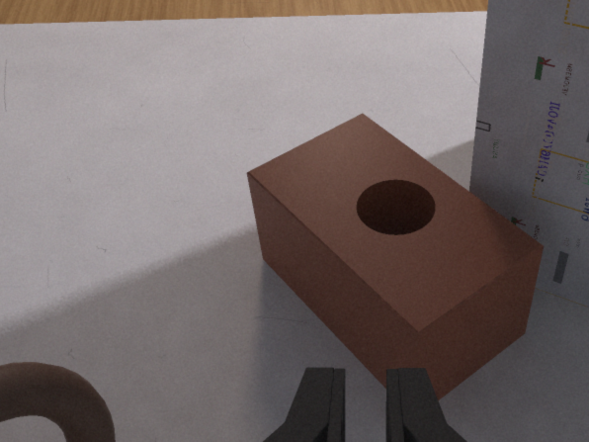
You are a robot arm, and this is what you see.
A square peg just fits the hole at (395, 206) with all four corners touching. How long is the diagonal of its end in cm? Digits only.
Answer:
2.3
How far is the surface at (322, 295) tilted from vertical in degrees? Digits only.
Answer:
0
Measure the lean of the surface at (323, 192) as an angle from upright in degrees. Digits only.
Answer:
90
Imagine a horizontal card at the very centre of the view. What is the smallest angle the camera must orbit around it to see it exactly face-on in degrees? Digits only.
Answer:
45
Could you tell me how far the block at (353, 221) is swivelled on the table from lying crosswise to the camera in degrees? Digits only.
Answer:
55
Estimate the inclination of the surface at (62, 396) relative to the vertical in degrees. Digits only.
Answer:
10
